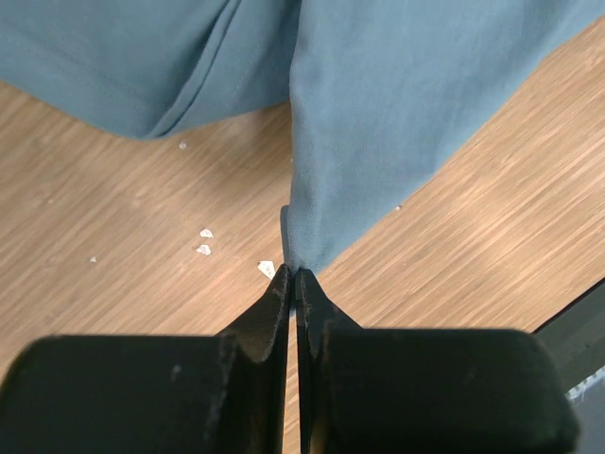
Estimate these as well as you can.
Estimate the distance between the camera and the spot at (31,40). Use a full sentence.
The distance from the camera to the spot at (31,40) is 157 millimeters.
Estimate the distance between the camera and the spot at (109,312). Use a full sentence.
The distance from the camera to the spot at (109,312) is 218 millimeters.
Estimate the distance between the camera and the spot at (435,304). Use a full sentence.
The distance from the camera to the spot at (435,304) is 282 millimeters.
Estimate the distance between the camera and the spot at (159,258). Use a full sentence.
The distance from the camera to the spot at (159,258) is 212 millimeters.
